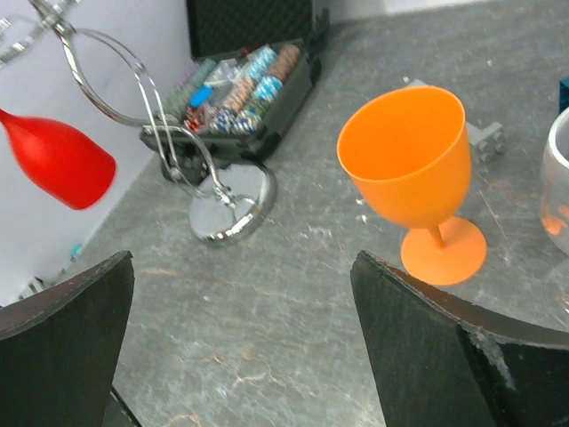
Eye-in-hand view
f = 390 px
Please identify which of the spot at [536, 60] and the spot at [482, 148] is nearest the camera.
the spot at [482, 148]
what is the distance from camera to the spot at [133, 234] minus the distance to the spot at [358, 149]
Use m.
0.35 metres
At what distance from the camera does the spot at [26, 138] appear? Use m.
0.36 metres
